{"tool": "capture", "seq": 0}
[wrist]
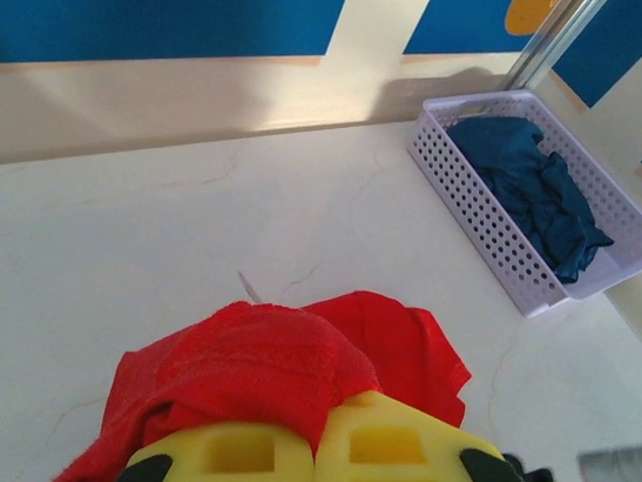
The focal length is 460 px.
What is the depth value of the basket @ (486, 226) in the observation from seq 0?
approx. 0.621 m
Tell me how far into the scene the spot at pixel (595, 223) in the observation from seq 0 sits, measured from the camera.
approx. 0.715 m
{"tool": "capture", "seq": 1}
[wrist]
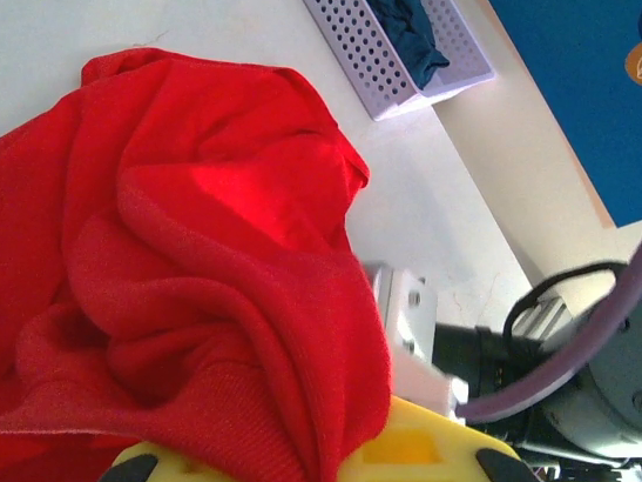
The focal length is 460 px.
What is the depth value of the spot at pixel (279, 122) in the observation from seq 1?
approx. 0.469 m
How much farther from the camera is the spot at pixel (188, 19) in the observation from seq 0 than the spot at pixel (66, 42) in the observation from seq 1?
0.077 m
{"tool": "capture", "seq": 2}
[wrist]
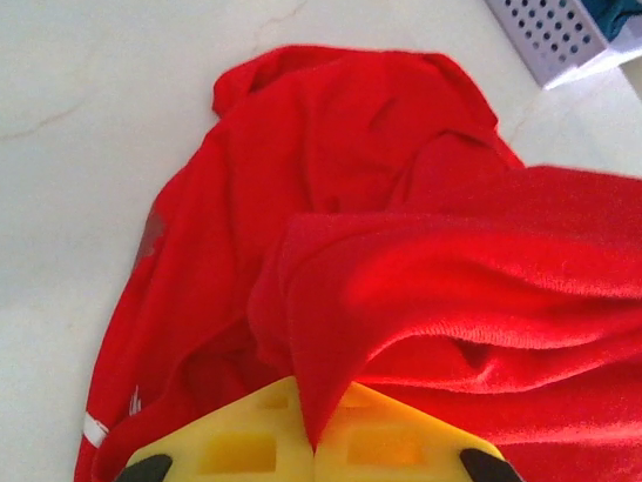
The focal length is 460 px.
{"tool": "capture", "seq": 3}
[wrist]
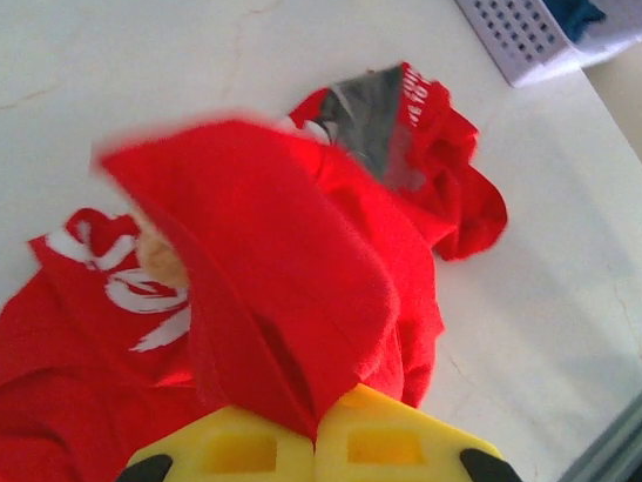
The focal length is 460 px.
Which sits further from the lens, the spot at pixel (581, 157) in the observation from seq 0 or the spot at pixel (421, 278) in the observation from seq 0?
the spot at pixel (581, 157) in the observation from seq 0
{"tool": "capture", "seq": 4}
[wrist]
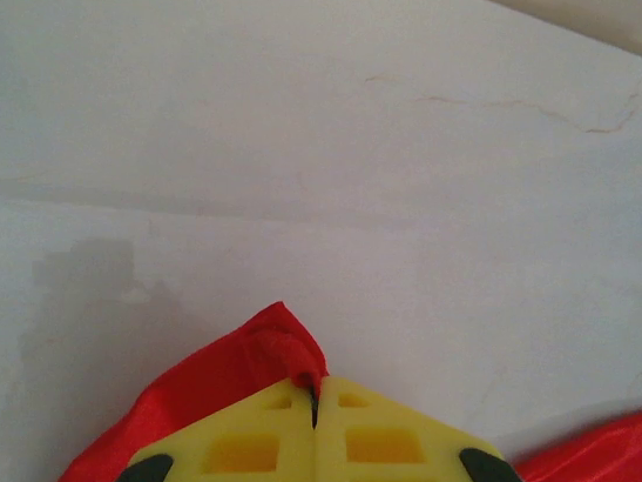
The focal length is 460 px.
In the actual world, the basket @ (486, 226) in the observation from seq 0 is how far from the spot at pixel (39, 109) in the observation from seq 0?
approx. 0.552 m
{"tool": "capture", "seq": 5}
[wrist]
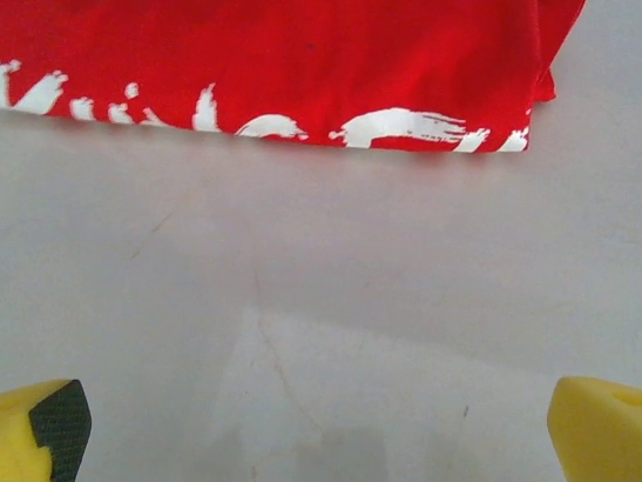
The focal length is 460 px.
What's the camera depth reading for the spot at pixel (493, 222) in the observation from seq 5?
approx. 0.187 m
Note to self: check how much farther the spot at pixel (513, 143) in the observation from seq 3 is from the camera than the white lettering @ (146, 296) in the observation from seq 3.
approx. 0.253 m
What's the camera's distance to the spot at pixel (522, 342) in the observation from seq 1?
approx. 0.244 m
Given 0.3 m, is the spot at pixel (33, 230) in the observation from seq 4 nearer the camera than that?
yes
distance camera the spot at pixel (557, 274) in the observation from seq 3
approx. 0.461 m
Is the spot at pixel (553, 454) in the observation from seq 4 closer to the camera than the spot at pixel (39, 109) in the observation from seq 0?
yes
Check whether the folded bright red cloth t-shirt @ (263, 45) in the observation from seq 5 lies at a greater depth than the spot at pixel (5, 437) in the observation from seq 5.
yes
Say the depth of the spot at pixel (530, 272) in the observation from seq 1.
approx. 0.790 m
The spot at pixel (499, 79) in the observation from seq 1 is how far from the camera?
approx. 0.723 m
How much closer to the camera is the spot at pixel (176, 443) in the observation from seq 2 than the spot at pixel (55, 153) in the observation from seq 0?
0.459 m
